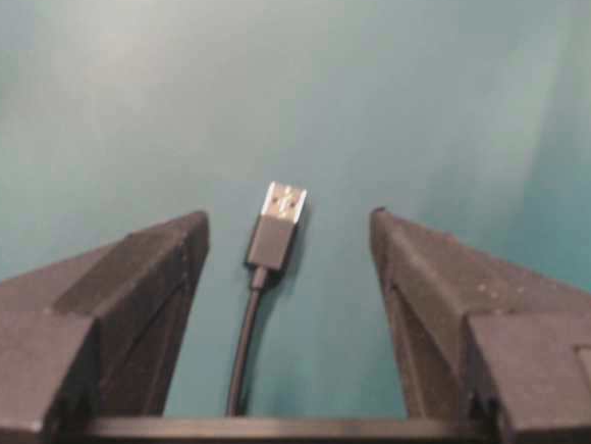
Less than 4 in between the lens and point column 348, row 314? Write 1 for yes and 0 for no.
0
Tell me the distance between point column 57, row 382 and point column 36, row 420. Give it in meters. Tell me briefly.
distance from point column 57, row 382 to point column 36, row 420 is roughly 0.006 m
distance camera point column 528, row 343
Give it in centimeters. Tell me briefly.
Point column 528, row 343 appears at a camera distance of 7.9 cm.
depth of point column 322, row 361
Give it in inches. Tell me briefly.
Point column 322, row 361 appears at a camera distance of 7.9 in.
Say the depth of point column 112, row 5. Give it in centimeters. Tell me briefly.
The z-distance from the camera to point column 112, row 5 is 24.5 cm.
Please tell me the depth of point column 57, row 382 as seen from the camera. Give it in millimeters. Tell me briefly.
Point column 57, row 382 has a depth from the camera of 71 mm.
